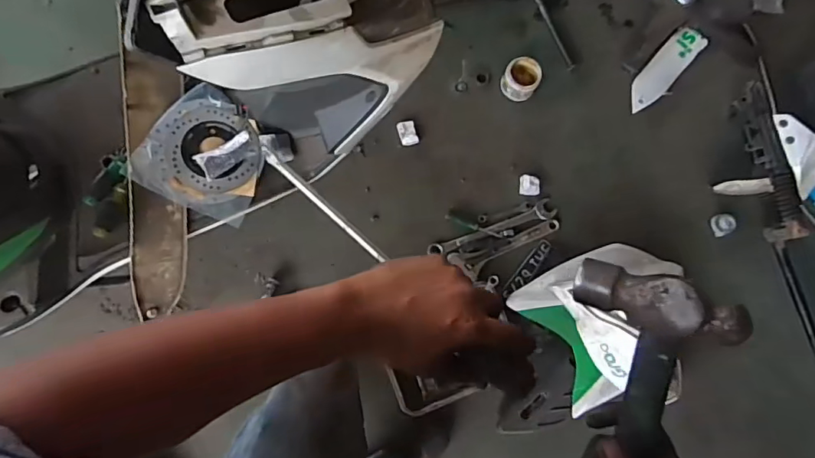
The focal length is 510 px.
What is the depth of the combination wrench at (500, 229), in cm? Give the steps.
Edges: (429, 246), (555, 217)
Real span parallel to the image plane ≈ 37.0 cm
Apparent span = sqrt((555 - 429)^2 + (246 - 217)^2) = 129 px
Depth = focal length * real span / apparent span = 510 * 37.0 / 129 = 146.3 cm
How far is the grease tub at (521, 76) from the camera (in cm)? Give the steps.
Edges: (521, 56), (521, 102)
Real span parallel to the image plane ≈ 13.7 cm
Apparent span = 102 - 56 = 46 px
Depth = focal length * real span / apparent span = 510 * 13.7 / 46 = 151.9 cm
